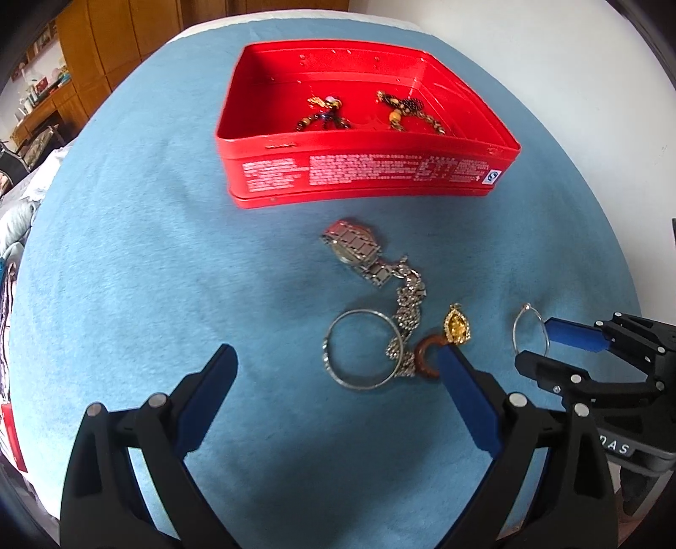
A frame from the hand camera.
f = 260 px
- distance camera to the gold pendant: 6 in.
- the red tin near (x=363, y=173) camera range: 7 in.
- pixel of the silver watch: (x=353, y=249)
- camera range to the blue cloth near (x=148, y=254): 6 in.
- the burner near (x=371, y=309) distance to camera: No burner visible.
